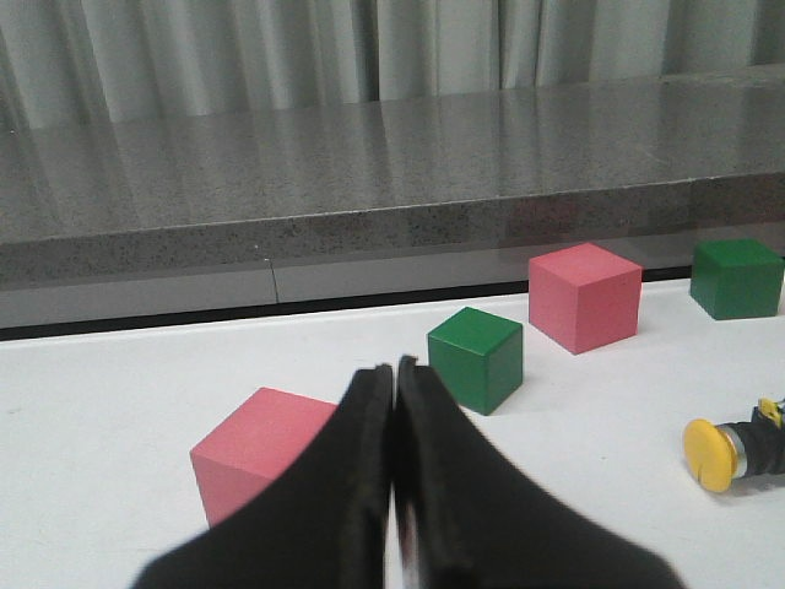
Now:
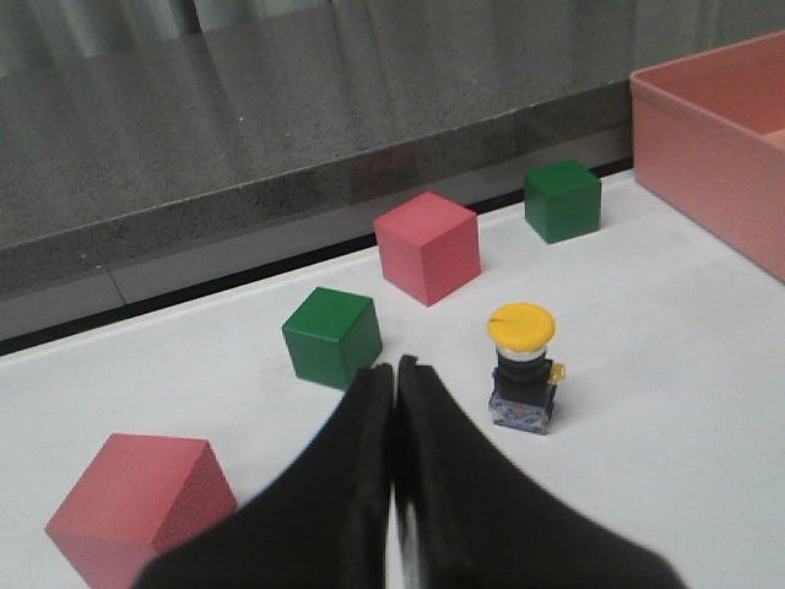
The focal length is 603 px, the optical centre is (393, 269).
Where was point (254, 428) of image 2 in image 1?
hidden
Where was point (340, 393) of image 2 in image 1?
[473, 416]
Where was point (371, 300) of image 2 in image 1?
[521, 326]
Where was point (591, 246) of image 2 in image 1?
[767, 329]
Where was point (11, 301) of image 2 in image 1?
[185, 276]
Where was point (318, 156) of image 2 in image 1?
[484, 193]
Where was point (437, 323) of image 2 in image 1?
[583, 371]
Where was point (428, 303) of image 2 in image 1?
[575, 351]
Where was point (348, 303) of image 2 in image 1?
[497, 325]
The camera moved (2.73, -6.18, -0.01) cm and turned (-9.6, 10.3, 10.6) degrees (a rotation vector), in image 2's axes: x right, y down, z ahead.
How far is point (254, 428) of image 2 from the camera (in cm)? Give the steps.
Same point in image 1: hidden, so can't triangulate
Estimated depth ≈ 40.6 cm
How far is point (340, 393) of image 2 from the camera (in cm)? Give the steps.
Same point in image 1: (473, 416)
Lens distortion: small
Without the rotation = (473, 416) rotated by (9.6, -10.3, -10.6) degrees = (379, 305)
Parallax in y = 305 − 393 = -88 px
Pixels from centre = 305 − 269 = 36 px
Depth = (focal length × move down − pixels from centre × move ahead) / parallax = (603 × (-6.18) − 36 × (-0.01)) / (-88) = (-3726.54 − (-0.36)) / (-88) = -3726.18 / (-88) = 42.3 cm
